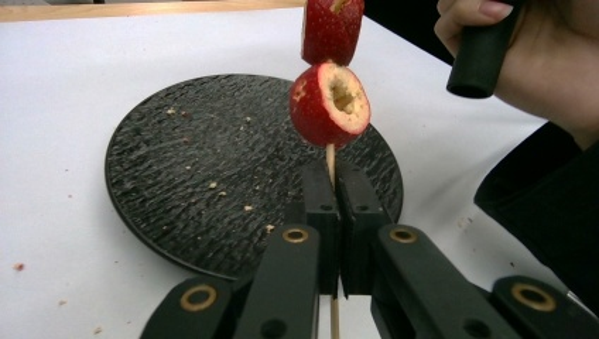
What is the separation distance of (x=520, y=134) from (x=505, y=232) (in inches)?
7.22

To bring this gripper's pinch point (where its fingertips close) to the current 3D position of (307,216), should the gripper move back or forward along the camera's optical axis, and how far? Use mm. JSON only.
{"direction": "back", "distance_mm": 35}

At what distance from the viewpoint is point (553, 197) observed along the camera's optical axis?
0.160 metres

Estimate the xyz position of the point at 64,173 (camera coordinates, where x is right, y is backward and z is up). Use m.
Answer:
(-0.157, -0.202, -0.002)

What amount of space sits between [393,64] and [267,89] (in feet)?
0.782

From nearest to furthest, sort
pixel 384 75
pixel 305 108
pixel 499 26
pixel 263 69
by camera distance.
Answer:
pixel 305 108 < pixel 499 26 < pixel 263 69 < pixel 384 75

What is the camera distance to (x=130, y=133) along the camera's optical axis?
8.28 inches

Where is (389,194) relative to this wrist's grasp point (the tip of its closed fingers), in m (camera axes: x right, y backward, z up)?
(0.055, -0.110, -0.010)

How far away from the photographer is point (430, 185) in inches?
10.69

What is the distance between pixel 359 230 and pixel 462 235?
0.653 feet

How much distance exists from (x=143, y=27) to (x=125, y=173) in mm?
261

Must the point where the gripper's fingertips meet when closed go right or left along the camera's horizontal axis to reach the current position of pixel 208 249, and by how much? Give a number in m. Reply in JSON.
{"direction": "left", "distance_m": 0.059}

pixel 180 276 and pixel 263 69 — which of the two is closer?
pixel 180 276

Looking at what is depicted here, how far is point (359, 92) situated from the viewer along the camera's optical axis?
0.317 feet

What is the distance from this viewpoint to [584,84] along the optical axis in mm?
149

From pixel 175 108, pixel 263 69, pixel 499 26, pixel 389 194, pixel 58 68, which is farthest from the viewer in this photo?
pixel 263 69

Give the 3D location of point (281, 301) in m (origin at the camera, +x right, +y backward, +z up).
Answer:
(-0.003, -0.053, -0.023)

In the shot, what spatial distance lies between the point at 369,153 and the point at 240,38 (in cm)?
25.1

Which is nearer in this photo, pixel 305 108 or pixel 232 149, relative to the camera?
pixel 305 108

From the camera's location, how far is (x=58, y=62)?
284 mm

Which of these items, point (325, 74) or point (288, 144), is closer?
point (325, 74)

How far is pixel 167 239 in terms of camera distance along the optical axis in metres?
0.162

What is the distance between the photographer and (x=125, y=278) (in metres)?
0.164

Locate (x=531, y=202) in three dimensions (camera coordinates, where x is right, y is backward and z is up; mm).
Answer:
(129, -169, -18)

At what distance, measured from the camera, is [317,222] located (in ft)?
0.257

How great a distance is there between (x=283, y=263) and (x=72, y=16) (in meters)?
0.454

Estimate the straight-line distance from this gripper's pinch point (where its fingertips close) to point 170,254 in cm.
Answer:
9.3
